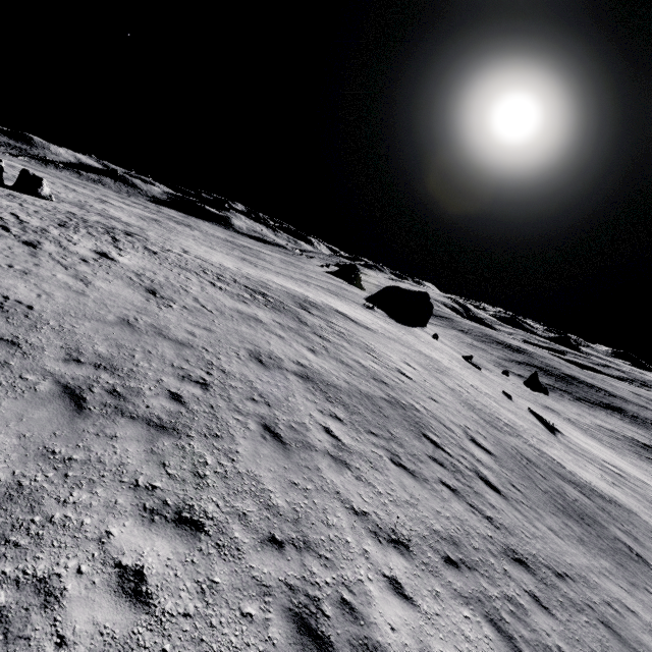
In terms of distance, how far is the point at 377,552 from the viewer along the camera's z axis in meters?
6.02

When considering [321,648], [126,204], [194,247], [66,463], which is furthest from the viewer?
[126,204]

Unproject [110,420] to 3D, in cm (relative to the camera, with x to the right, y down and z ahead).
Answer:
(-404, 177, 612)

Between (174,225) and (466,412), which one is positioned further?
(174,225)

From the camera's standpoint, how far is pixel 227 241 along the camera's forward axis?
252 ft

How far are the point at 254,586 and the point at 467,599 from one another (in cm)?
436

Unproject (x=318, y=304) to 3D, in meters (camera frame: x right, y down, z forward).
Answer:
(-0.68, -1.96, 29.16)

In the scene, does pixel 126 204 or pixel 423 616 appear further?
pixel 126 204

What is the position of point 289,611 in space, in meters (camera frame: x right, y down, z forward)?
(-0.49, 3.84, 4.38)

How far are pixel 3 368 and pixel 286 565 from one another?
639cm

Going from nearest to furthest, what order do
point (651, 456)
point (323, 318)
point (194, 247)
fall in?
point (323, 318)
point (194, 247)
point (651, 456)

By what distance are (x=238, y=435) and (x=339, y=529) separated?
112 inches

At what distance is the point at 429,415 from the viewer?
1426 cm

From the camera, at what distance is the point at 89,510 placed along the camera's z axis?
14.6 feet

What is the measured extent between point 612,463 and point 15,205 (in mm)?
50771

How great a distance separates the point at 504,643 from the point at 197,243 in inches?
1928

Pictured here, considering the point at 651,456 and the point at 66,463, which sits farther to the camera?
the point at 651,456

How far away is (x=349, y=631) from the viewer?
14.7ft

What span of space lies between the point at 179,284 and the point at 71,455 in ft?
41.7

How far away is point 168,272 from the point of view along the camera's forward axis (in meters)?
18.0

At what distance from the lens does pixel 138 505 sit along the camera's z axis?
4.82 metres

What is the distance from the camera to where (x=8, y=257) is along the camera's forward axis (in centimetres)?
1109

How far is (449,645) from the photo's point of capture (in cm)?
508
